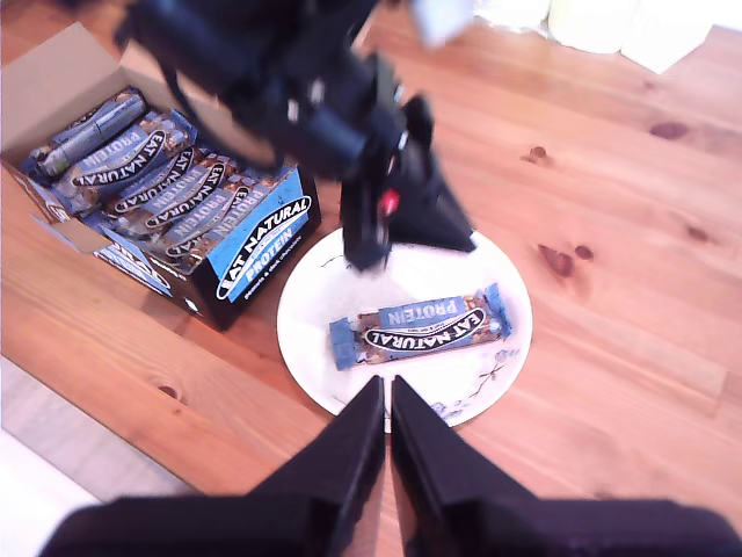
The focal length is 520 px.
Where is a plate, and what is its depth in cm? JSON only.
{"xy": [452, 378], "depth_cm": 39.7}
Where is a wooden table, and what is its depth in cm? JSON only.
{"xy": [650, 209], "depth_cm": 49.3}
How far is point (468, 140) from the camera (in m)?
0.555
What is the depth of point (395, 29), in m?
0.670
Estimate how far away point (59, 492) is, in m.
0.357
